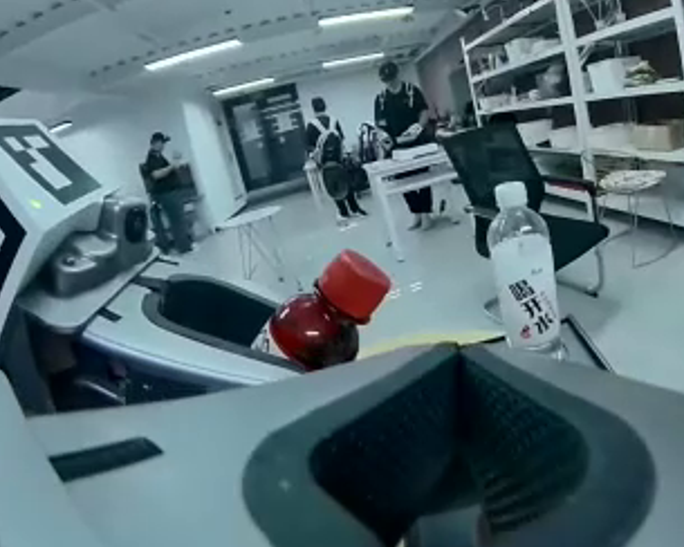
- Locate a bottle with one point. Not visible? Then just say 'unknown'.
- column 326, row 303
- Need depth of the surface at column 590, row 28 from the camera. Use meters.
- about 1.90 meters
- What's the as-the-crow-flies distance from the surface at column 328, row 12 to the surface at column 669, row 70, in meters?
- about 4.45 meters
